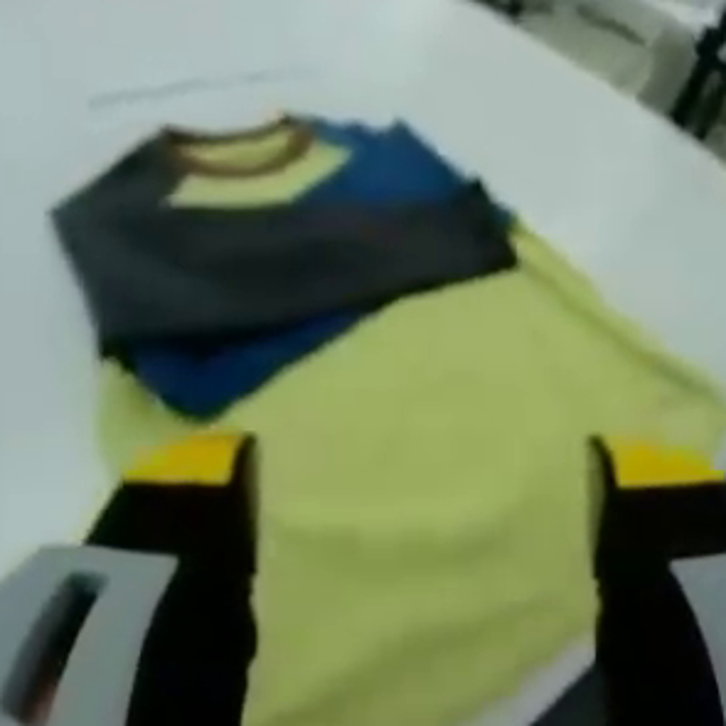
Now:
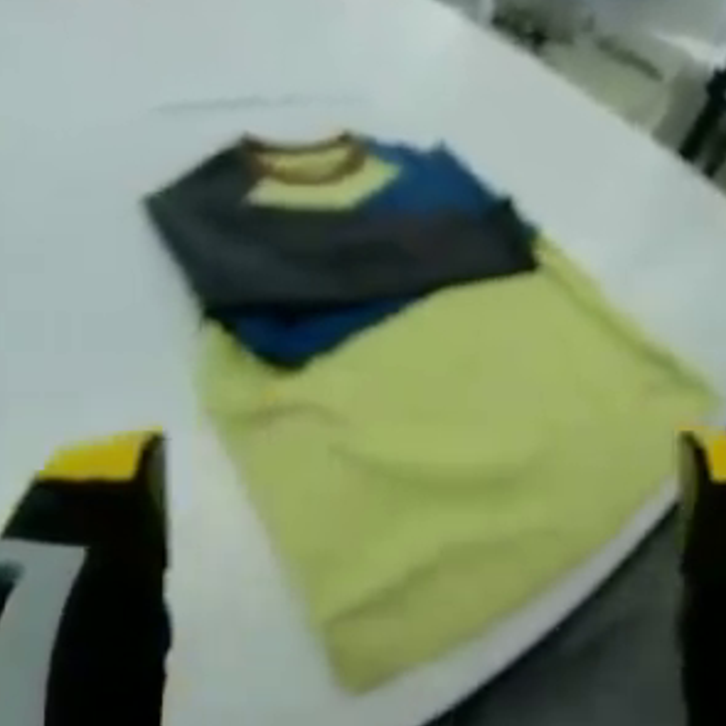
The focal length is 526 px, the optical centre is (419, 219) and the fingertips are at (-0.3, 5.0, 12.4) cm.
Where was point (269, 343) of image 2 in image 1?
[177, 386]
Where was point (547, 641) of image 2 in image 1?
out of view
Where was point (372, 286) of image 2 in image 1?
[311, 301]
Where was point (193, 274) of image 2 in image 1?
[96, 301]
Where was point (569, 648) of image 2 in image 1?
out of view
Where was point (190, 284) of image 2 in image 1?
[93, 313]
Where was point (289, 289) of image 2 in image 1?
[208, 312]
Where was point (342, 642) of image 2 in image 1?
out of view
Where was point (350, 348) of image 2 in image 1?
[279, 384]
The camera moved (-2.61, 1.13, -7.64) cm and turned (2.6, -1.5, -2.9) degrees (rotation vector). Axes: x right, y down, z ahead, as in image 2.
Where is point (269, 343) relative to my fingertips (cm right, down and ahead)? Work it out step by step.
In image 1: (177, 386)
Lens distortion: too large to triangulate
Estimated depth ≈ 31.0 cm
Right of the camera ≈ -9.3 cm
Down from the camera ≈ 7.7 cm
Offset = (right, down, depth) - fingertips = (-9.3, 7.7, 31.0) - (-0.3, 5.0, 12.4) = (-9.0, 2.7, 18.6) cm
Would closing now pinch that exact spot? no
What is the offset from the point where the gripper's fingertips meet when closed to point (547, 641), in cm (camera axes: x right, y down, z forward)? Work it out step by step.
In image 1: out of view, so can't triangulate
Estimated depth ≈ 21.4 cm
Right of the camera ≈ 7.1 cm
Down from the camera ≈ 23.4 cm
Offset = (right, down, depth) - fingertips = (7.1, 23.4, 21.4) - (-0.3, 5.0, 12.4) = (7.4, 18.4, 9.0) cm
Would closing now pinch that exact spot? no
